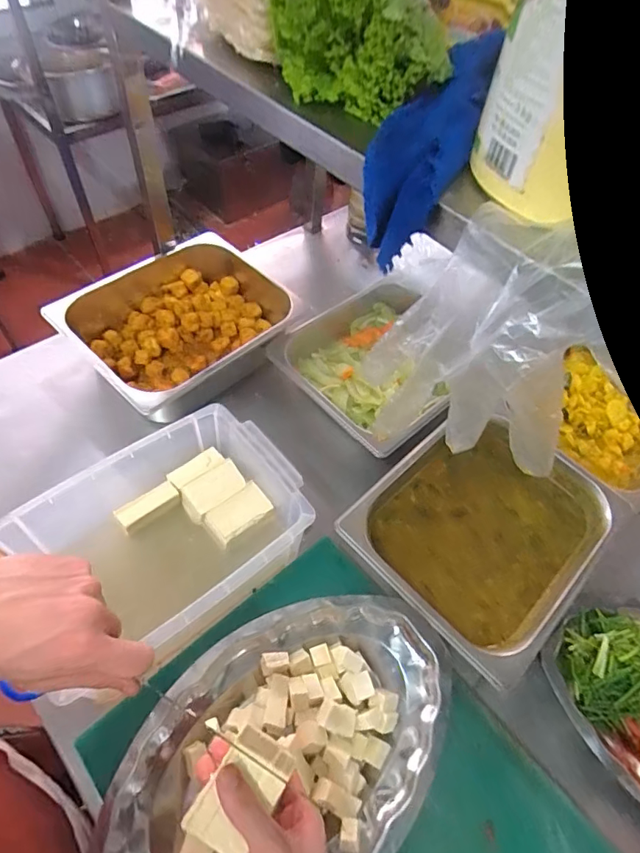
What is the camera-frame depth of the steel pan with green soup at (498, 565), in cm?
67.3
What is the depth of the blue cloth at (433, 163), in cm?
41.4
